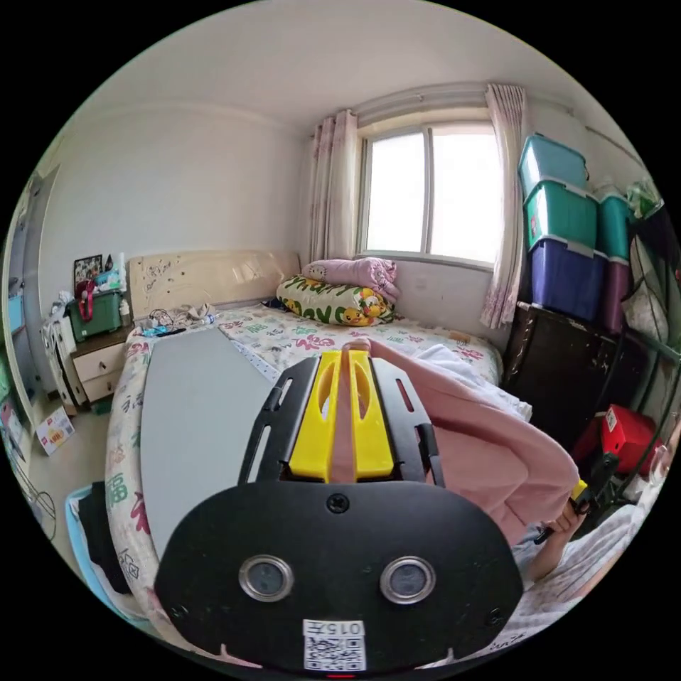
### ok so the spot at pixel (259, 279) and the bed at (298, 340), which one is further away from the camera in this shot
spot at pixel (259, 279)

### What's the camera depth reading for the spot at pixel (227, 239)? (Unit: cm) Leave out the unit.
251

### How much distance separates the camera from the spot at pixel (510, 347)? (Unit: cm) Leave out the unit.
140

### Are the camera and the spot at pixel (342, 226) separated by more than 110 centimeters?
yes

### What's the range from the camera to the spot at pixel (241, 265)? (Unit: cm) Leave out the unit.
276

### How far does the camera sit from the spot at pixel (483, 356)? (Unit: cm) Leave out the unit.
139

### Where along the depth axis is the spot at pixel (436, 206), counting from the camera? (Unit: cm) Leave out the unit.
208

